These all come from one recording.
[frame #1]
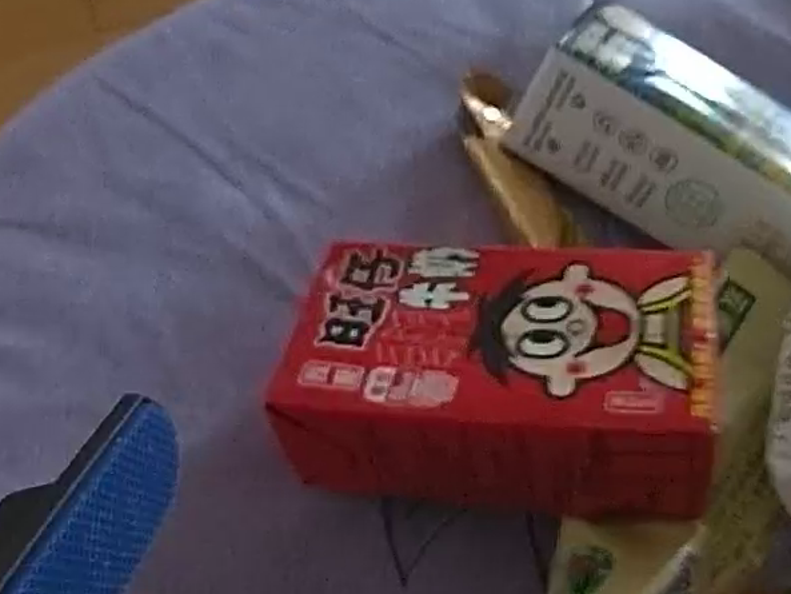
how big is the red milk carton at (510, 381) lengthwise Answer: 9.3 cm, roughly.
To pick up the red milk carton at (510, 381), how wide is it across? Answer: Around 6.0 cm, I'd say.
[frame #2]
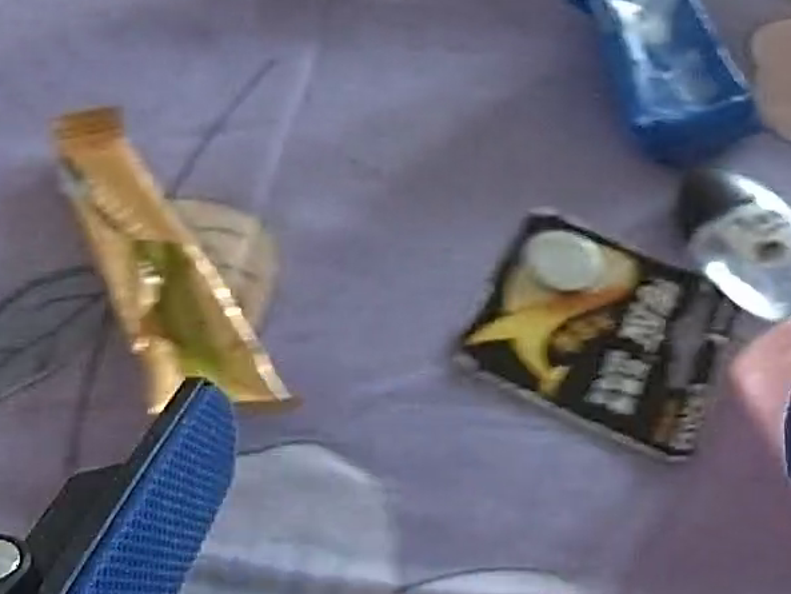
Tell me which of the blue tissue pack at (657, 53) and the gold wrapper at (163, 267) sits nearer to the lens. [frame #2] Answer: The closer one is the gold wrapper.
